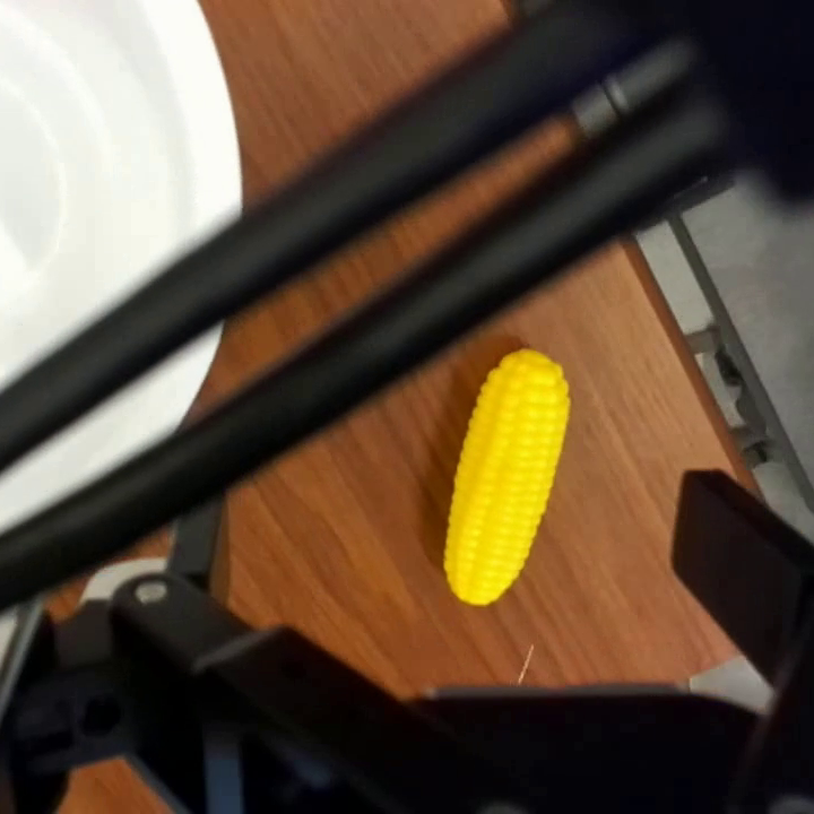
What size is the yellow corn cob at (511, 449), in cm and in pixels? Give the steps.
Real size ≈ 8.8 cm
Edge pixels: (471, 602), (537, 353)
Size in pixels = √((537 - 471)² + (602 - 353)²) = 258 px
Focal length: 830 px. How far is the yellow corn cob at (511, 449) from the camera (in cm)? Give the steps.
Distance from the camera = focal length · real size / size in pixels = 830 · 8.8 / 258 = 28.3 cm
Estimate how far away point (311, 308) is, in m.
0.284
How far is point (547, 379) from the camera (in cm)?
26.5
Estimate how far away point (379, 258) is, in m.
0.279
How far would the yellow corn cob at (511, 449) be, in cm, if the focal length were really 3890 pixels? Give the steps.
Distance from the camera = focal length · real size / size in pixels = 3890 · 8.8 / 258 = 132.7 cm
